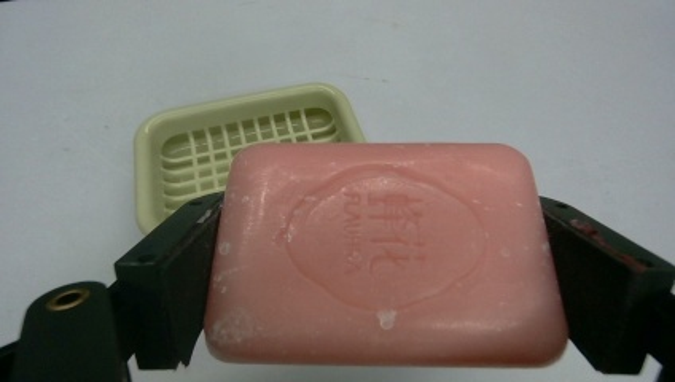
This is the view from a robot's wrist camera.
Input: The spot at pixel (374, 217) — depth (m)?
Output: 0.075 meters
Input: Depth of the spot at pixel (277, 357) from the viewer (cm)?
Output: 6.8 centimeters
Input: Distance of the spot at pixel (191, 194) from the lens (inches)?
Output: 7.4 inches
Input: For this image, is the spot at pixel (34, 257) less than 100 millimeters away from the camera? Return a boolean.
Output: false
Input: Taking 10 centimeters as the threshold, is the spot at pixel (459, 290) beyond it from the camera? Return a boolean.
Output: false
